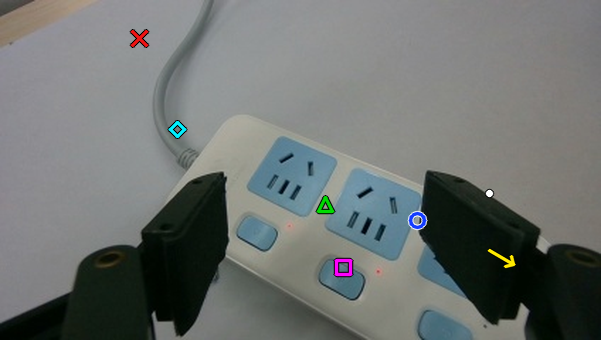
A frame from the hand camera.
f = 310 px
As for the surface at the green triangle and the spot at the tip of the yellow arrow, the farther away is the surface at the green triangle.
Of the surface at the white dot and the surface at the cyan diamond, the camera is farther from the surface at the cyan diamond.
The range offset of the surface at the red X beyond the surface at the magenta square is 5.0 in.
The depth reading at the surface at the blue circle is 5.3 in.
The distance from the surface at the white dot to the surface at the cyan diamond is 7.7 in.
